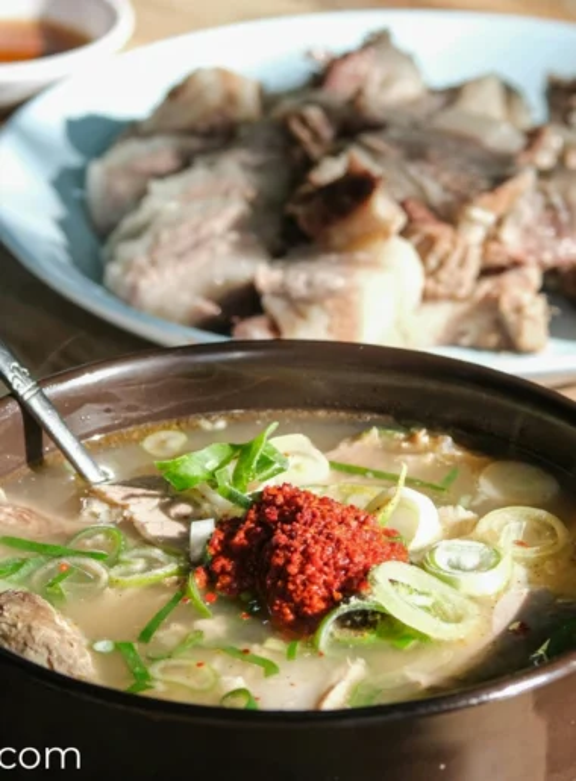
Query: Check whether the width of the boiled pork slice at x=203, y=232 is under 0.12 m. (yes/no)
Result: Yes.
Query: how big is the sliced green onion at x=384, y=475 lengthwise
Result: Taking its longest dimension, the sliced green onion at x=384, y=475 measures about 0.030 m.
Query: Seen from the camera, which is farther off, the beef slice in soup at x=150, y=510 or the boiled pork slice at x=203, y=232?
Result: In this photo, of the beef slice in soup at x=150, y=510 and the boiled pork slice at x=203, y=232, the more distant one is the boiled pork slice.
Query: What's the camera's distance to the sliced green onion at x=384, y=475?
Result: From the viewpoint of this photo, the sliced green onion at x=384, y=475 is 0.514 m away.
